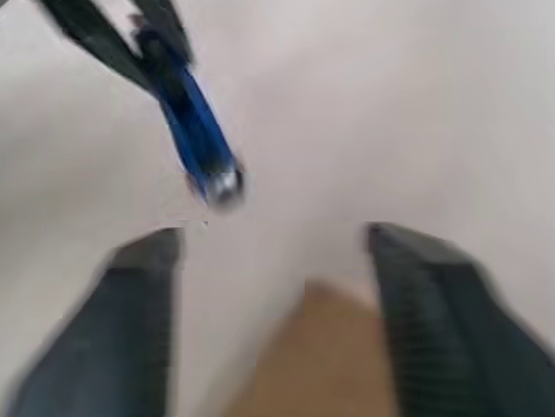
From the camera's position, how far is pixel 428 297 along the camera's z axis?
0.076 meters

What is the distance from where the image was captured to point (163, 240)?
0.308 ft

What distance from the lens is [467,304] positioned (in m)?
0.072

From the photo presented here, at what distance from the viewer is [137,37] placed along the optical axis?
202 millimetres

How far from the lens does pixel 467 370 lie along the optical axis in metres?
0.066

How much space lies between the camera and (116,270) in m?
0.077

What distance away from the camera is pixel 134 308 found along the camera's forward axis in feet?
0.235
